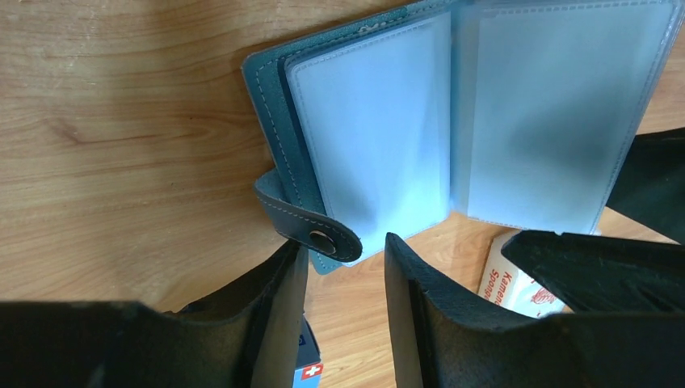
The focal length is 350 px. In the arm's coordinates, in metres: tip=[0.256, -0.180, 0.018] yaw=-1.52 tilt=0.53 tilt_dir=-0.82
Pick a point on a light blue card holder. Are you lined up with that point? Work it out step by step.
Light blue card holder: pixel (448, 107)
Where the gripper would land: (333, 221)
Offset right in the picture ≈ 0.043 m
Offset up in the picture ≈ 0.053 m
Picture right, in the arm's axes = (cos(yaw), sin(yaw)) = (cos(-1.52), sin(-1.52)) = (0.051, -0.999)
Picture up, in the arm's axes = (-sin(yaw), cos(yaw)) = (0.999, 0.051)
Move = offset right × picture right + offset up × picture up = 0.043 × (0.051, -0.999) + 0.053 × (0.999, 0.051) = (0.055, -0.040) m
Goal = tip + move = (0.256, -0.180) + (0.055, -0.040) = (0.311, -0.220) m
Length of the move = √(0.055² + (-0.040)²) = 0.068 m
Lined up (within 0.02 m)? 0.068 ≥ 0.02, so no
